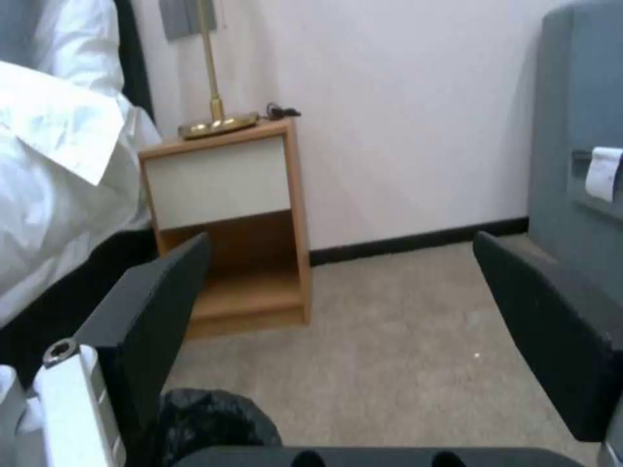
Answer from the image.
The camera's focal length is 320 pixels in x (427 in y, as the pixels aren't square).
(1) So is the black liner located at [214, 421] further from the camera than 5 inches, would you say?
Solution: Yes
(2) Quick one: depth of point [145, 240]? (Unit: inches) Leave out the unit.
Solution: 36.3
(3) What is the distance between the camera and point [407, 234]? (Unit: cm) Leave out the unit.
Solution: 119.8
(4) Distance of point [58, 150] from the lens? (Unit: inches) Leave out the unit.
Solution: 21.3
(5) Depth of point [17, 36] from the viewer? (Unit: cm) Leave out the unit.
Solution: 73.2
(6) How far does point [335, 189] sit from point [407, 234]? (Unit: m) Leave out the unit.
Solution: 0.302
